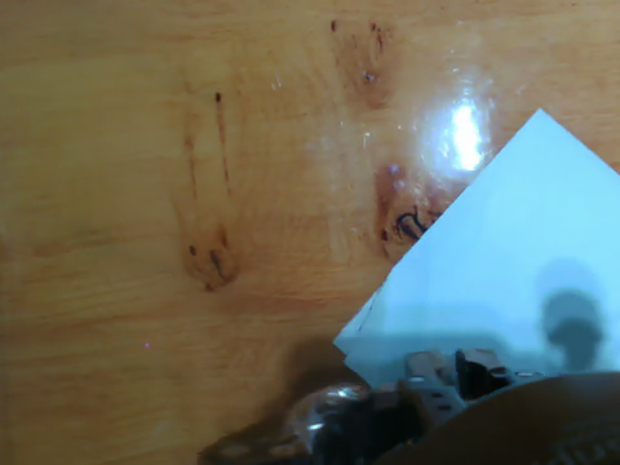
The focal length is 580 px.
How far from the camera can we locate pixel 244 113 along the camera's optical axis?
0.920 feet

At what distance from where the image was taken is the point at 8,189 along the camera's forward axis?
291 millimetres

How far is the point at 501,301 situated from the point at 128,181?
0.600 ft

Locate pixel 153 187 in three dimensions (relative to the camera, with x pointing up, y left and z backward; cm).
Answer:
(2.1, 7.4, -28.4)

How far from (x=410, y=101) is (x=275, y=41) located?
0.229 feet

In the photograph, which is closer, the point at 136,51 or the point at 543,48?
the point at 543,48

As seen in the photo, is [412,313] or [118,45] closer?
[412,313]

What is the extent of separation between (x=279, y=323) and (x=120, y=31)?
158mm

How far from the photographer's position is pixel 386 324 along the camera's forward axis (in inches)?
10.51

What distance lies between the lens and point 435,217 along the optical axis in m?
0.269

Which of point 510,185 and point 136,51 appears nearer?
point 510,185

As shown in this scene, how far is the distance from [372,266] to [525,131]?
9.4 centimetres

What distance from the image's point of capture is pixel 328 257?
0.274 m

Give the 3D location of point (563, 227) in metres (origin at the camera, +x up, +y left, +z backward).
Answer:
(0.002, -0.115, -0.258)

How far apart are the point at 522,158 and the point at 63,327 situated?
22.9 centimetres

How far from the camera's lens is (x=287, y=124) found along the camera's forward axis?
10.95 inches

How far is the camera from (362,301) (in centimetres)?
27.1

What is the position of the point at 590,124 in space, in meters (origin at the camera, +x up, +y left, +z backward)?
(0.049, -0.129, -0.261)

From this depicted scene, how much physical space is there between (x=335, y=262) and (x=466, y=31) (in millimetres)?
124

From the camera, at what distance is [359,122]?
0.274m

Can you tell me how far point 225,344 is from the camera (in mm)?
278
